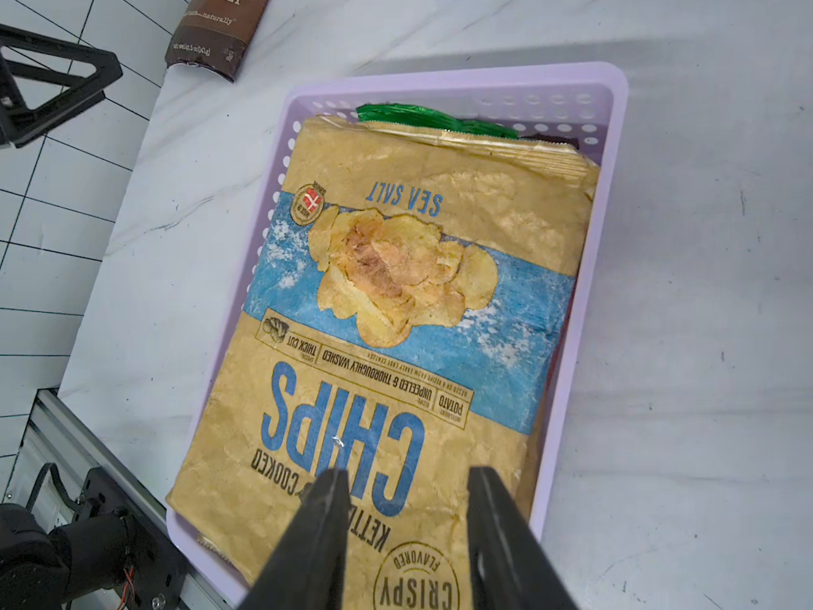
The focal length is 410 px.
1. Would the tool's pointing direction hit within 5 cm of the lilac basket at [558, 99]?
Nope.
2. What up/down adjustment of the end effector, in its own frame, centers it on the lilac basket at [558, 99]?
2.2 in up.
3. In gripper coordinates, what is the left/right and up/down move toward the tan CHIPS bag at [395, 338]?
0.3 in left, then 2.5 in down.
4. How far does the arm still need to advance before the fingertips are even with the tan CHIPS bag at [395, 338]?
5.4 in forward.
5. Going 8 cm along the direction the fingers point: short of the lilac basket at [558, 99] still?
Yep.
